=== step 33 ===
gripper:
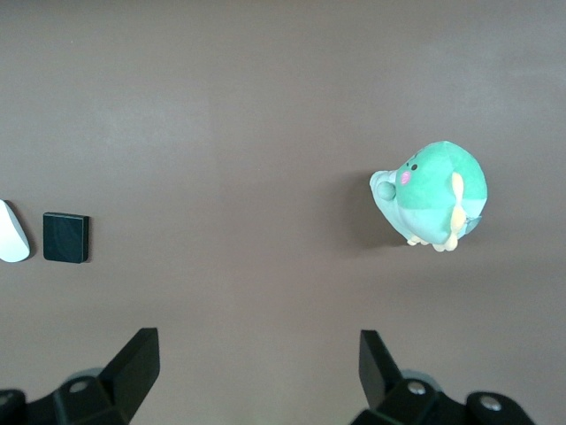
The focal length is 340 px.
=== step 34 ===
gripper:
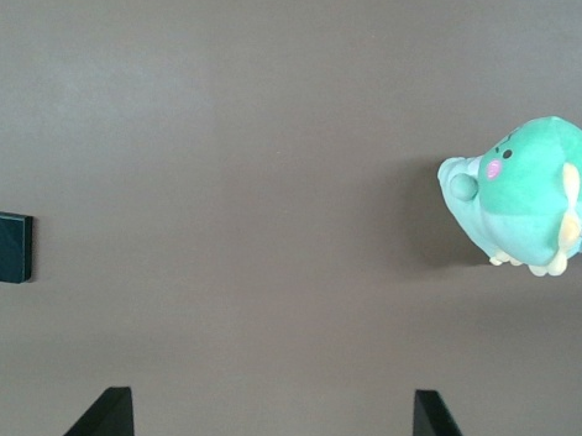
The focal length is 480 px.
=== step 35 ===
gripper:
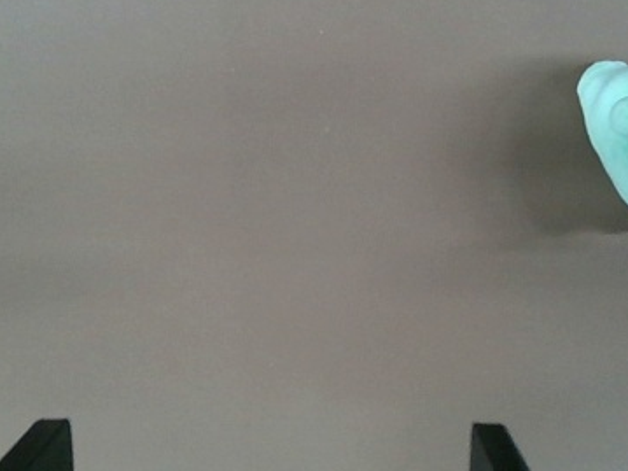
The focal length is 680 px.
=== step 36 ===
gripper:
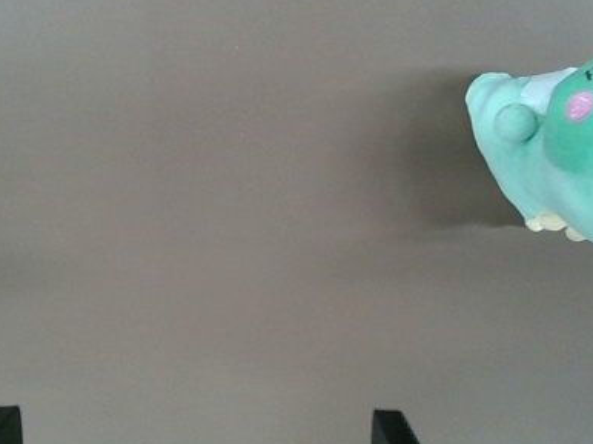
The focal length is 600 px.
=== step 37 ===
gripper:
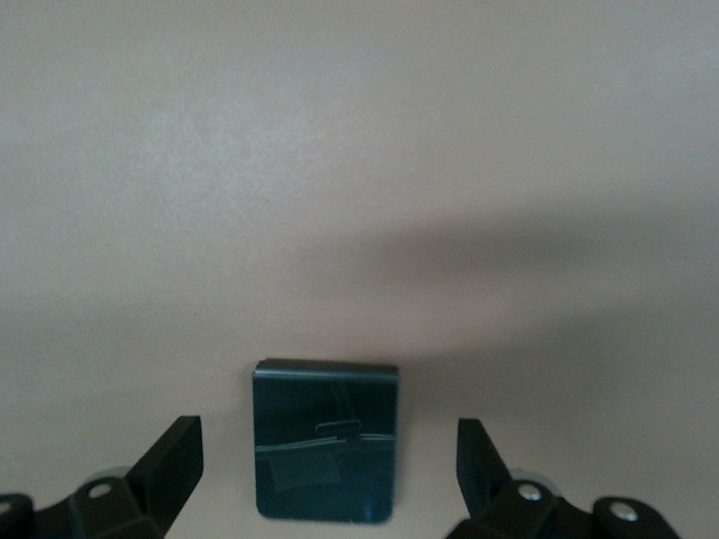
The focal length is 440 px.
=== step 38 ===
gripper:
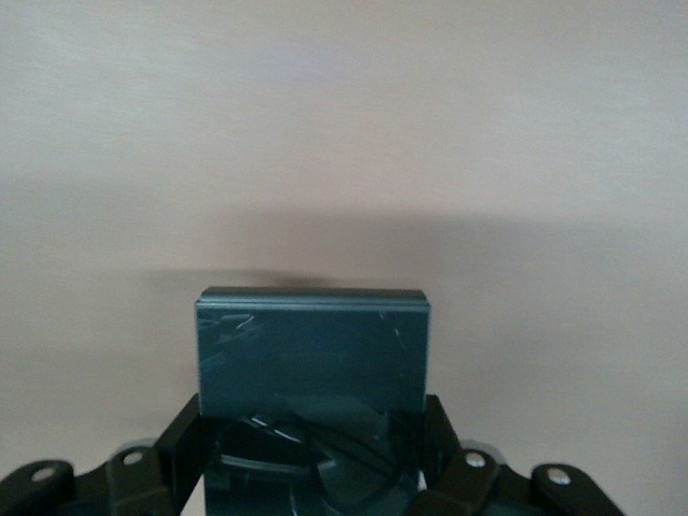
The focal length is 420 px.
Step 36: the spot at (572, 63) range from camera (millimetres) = 482
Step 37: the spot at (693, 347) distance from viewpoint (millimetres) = 214
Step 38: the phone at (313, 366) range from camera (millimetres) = 132
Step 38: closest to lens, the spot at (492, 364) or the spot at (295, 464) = spot at (295, 464)
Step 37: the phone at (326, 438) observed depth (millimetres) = 217
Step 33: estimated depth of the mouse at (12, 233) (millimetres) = 600
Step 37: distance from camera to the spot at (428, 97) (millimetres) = 202
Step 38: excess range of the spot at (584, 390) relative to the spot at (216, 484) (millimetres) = 85
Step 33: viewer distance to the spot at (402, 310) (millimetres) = 598
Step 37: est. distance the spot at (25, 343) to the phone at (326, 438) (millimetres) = 172
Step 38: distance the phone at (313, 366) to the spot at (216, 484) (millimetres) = 52
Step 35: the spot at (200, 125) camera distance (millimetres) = 497
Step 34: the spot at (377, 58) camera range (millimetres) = 534
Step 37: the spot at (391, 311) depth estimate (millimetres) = 220
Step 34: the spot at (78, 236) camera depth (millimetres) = 596
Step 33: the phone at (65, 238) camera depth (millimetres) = 594
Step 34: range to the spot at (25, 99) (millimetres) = 576
